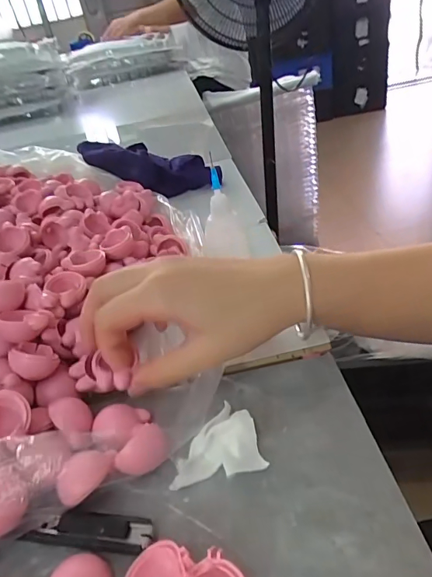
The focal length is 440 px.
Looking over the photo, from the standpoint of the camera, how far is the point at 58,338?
11.47 inches

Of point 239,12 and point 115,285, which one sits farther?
point 239,12

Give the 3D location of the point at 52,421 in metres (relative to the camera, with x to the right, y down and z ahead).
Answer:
(-0.093, 0.076, 0.252)

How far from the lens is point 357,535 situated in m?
0.199

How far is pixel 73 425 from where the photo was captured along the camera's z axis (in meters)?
0.250

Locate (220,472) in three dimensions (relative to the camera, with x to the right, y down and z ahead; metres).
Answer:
(0.002, 0.095, 0.231)

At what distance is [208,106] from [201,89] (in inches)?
4.51

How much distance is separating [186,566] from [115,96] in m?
1.483

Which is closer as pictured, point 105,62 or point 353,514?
point 353,514

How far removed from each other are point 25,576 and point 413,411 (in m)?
0.829

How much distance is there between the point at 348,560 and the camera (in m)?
0.192

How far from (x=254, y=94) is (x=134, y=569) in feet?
5.440

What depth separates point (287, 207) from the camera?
1.801 meters

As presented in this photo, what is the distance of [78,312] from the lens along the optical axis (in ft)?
1.043

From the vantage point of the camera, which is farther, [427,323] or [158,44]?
[158,44]

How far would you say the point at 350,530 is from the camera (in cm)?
20.2

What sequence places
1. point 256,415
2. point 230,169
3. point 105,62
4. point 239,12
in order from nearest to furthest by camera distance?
point 256,415, point 230,169, point 239,12, point 105,62

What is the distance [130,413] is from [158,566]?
0.089 meters

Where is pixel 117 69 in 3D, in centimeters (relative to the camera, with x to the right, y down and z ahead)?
(-32.3, -71.9, 146.2)

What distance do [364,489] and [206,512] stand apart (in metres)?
0.078

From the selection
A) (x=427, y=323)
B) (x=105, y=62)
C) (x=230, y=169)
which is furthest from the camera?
(x=105, y=62)

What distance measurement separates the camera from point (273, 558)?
0.643 feet

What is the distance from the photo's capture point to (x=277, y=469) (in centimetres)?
23.0
